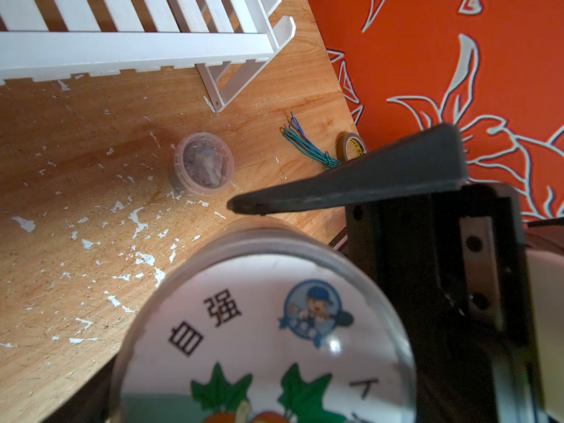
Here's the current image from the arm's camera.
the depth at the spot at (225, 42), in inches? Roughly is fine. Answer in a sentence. The distance between the lens and the spot at (225, 42) is 9 in.
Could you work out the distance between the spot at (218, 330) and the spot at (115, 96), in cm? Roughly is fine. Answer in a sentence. In the real scene, the spot at (218, 330) and the spot at (115, 96) are separated by 32 cm, point to point.
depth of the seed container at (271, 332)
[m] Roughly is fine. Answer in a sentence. The distance from the camera to the seed container at (271, 332) is 0.06 m.
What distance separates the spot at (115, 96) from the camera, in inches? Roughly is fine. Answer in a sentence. From the viewpoint of this photo, the spot at (115, 96) is 11 in away.
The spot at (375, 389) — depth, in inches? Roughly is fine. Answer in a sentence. Relative to the camera, the spot at (375, 389) sits at a depth of 3 in.
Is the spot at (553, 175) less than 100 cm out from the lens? Yes.
